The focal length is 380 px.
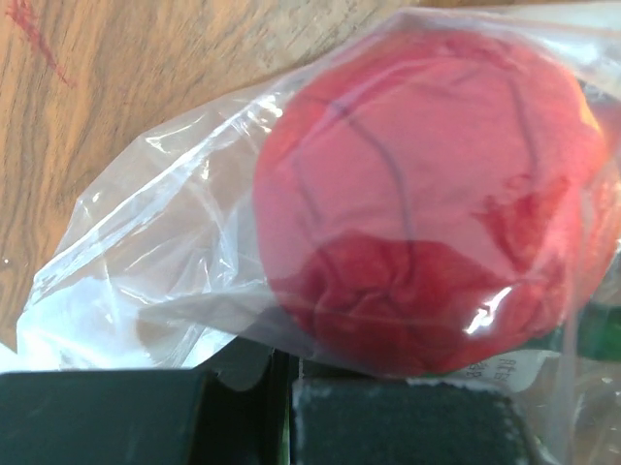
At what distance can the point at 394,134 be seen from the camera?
0.263ft

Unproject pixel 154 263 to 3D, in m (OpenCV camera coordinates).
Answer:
(-0.062, 0.010, 0.144)

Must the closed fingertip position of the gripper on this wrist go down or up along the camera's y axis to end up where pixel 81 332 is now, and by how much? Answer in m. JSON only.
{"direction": "down", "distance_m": 0.022}

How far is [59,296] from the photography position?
0.17 meters

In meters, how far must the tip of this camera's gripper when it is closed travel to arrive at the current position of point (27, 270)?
0.15

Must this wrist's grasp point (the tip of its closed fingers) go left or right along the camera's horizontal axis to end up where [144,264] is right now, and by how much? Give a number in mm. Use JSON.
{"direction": "left", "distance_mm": 59}

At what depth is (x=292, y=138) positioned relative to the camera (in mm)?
90

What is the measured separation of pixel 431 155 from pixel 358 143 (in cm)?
1.6

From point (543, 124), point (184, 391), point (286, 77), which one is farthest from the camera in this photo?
point (286, 77)

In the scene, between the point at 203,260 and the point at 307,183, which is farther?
the point at 203,260

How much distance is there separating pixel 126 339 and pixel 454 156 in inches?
6.25

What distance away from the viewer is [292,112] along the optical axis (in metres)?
0.09

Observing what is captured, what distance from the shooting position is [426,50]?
82 mm

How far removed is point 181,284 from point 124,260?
0.086 ft

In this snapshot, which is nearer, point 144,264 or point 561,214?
point 561,214

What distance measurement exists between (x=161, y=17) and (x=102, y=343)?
144mm

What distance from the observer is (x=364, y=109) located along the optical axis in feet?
0.27

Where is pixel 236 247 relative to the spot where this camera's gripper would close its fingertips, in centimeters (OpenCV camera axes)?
(-1.9, -2.0, -2.0)

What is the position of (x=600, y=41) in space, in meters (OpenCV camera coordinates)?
(0.057, -0.039, 0.075)

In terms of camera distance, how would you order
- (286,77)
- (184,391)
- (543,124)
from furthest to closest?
(286,77), (543,124), (184,391)

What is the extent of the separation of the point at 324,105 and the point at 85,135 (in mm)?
98

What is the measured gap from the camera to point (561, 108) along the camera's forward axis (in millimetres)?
75

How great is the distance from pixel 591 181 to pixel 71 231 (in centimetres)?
18.1

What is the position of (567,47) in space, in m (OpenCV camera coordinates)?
(0.051, -0.038, 0.076)

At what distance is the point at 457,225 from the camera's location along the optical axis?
0.255 ft

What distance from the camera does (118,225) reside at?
0.468 feet
